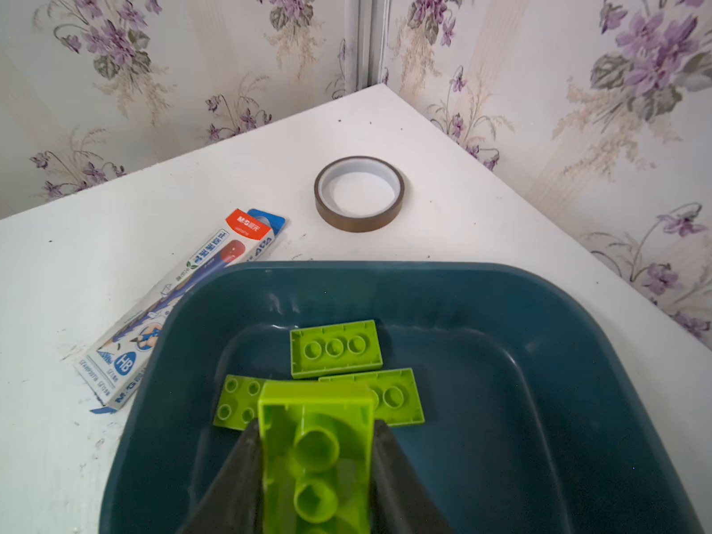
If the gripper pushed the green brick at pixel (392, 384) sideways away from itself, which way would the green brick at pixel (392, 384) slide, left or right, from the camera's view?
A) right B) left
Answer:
A)
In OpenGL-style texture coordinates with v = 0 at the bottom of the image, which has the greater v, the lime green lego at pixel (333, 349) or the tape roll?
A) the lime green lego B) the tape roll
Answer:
B)
